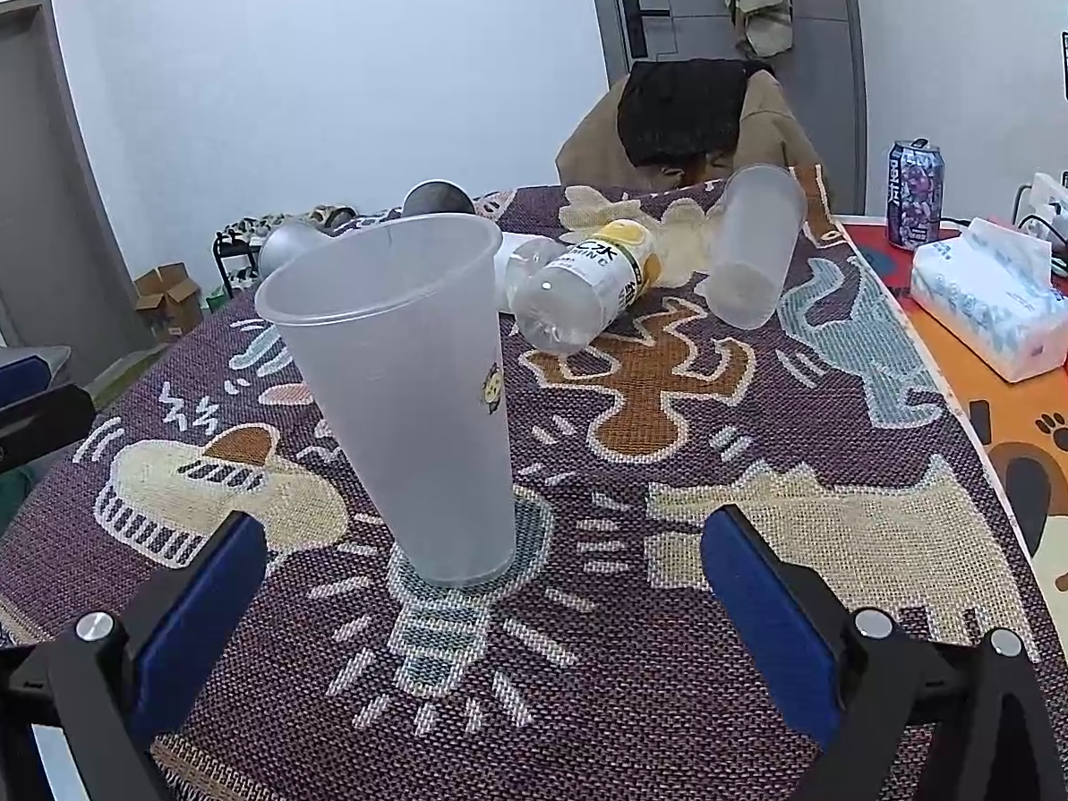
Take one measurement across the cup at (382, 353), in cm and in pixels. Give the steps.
Actual span ≈ 12.4 cm
Opposite edges: (376, 227), (391, 532)
Span in pixels = √((391 - 376)² + (532 - 227)²) = 305 px
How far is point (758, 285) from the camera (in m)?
0.347
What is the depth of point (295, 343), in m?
0.161
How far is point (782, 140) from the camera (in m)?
0.781
